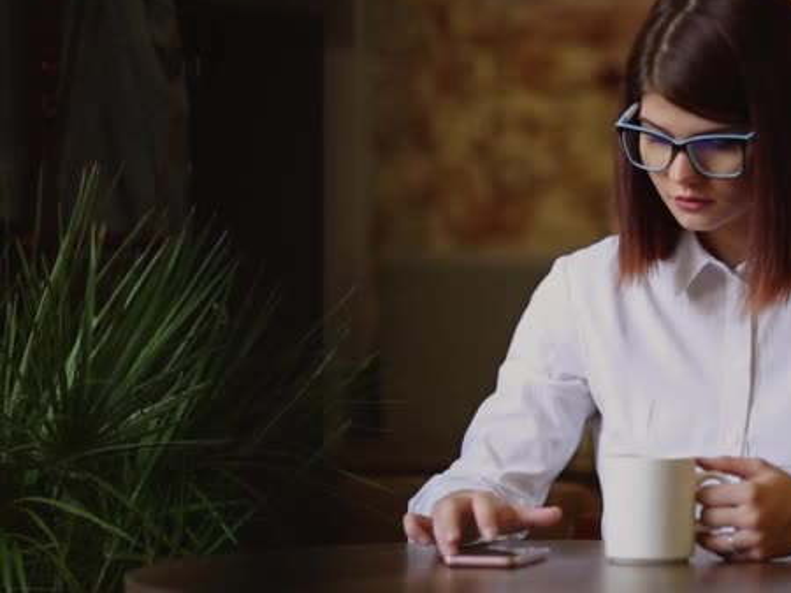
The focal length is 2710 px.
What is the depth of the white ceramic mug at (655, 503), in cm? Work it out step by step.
Opposite edges: (600, 479), (726, 479)
Real size across the view: about 11.3 cm
Size in the image = 726 - 600 = 126 px
Distance = focal length * real size / size in the image = 2710 * 11.3 / 126 = 243.0 cm
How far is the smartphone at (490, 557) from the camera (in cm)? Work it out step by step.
Opposite edges: (447, 556), (545, 557)
Real size across the view: about 9.0 cm
Size in the image = sqrt((545 - 447)^2 + (557 - 556)^2) = 98 px
Distance = focal length * real size / size in the image = 2710 * 9.0 / 98 = 248.9 cm
